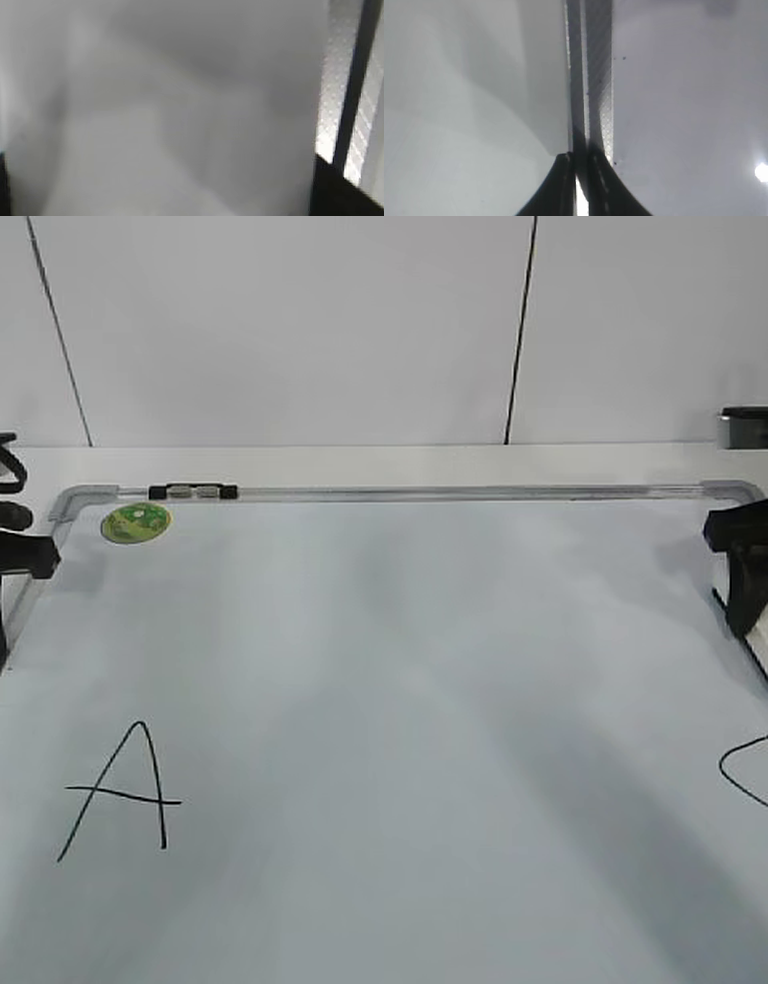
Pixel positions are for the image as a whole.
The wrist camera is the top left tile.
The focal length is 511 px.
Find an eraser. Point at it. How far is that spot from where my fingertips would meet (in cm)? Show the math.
Where the fingertips would meet: at (158, 182), depth ≈ 12.1 cm
Eraser: at (161, 84), depth ≈ 9.2 cm
Forward = object depth - fingertip depth = 9.2 - 12.1 = -2.9 cm
Right of the fingertips ≈ 0.1 cm
Down from the fingertips ≈ -2.4 cm
Total distance = √(forward² + right² + down²) = √((-2.9)² + 0.1² + (-2.4)²) = 3.8 cm
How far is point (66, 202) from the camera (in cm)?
10.0
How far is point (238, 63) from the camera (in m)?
0.09
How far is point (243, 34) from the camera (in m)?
0.09
